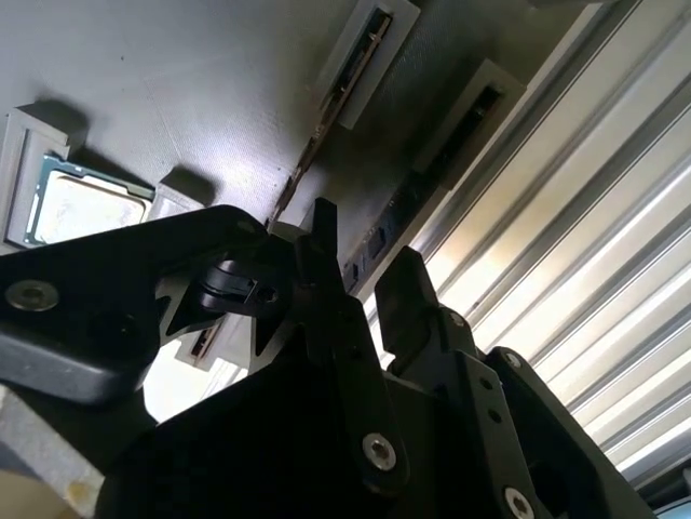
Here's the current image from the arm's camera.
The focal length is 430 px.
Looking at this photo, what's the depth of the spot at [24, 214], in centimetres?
That's 14.8 cm.

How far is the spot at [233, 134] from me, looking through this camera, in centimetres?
Close to 14.3 cm.

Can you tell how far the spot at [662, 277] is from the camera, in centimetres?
It's roughly 17.9 cm from the lens.

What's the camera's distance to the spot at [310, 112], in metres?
Close to 0.139 m.

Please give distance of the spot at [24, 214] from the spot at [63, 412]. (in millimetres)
I'd say 120 mm.

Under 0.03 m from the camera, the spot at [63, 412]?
no

